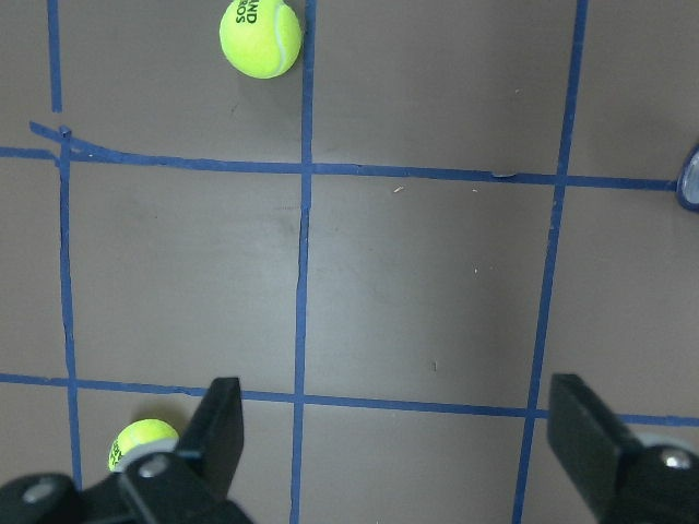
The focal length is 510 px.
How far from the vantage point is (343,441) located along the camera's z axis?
53.8 centimetres

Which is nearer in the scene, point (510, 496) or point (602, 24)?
point (602, 24)

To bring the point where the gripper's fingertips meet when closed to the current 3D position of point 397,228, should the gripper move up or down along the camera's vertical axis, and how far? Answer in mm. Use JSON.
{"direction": "up", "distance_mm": 69}

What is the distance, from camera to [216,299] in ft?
1.684

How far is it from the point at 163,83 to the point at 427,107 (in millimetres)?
246

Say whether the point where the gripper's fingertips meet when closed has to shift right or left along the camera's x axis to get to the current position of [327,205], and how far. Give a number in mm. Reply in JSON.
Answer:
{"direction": "left", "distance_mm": 41}

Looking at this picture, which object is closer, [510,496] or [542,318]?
[542,318]

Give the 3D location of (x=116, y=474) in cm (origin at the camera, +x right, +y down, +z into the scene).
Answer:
(-4.8, 4.3, 10.1)

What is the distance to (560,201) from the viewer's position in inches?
18.98

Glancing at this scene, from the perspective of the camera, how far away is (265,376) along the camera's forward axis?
527mm

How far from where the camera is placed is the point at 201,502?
8.2 cm

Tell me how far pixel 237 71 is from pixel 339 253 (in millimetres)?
194

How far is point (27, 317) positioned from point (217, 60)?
326 millimetres

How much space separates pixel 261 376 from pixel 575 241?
0.339 metres

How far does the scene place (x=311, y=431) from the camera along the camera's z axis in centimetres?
53.7

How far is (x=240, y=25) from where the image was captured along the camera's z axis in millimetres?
405

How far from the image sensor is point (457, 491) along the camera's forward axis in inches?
21.43

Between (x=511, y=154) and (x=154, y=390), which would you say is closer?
(x=511, y=154)

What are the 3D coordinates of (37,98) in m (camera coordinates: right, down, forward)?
(-0.303, -0.153, 0.481)

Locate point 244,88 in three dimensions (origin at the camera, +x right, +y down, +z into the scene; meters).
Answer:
(-0.106, -0.159, 0.473)

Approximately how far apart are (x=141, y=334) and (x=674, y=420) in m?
0.552

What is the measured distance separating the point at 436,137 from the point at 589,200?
0.156 metres

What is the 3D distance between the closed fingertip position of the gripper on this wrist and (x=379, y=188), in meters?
0.344

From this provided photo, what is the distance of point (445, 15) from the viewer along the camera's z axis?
1.491ft

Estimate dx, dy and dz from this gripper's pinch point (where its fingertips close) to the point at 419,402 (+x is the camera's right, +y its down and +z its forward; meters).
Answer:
(0.052, 0.108, 0.367)
